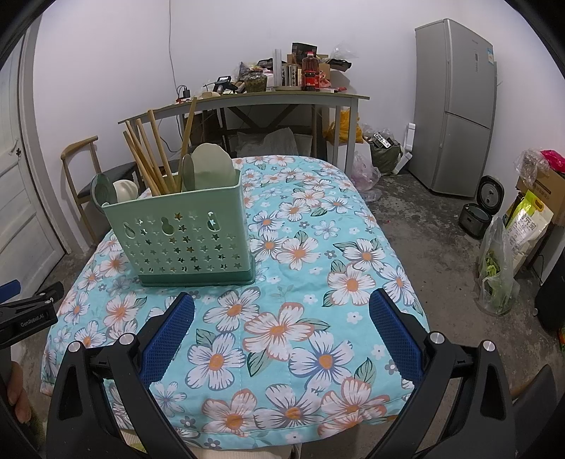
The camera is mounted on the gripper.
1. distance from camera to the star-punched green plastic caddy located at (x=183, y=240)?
From the viewpoint of this photo, the star-punched green plastic caddy located at (x=183, y=240) is 245 mm away.
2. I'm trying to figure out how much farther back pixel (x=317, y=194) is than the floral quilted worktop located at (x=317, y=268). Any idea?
The depth gap between the floral quilted worktop located at (x=317, y=268) and the farther pixel (x=317, y=194) is 161 mm.
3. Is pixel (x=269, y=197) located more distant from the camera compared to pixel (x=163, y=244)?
Yes
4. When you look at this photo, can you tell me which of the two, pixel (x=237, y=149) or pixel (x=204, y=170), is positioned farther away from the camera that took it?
Of pixel (x=237, y=149) and pixel (x=204, y=170), the more distant from the viewpoint is pixel (x=237, y=149).
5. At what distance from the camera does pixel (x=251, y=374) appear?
From the lens, pixel (x=251, y=374) is about 188 mm away.
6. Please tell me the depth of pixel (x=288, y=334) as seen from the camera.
From where the picture was taken, pixel (x=288, y=334) is about 226 mm away.
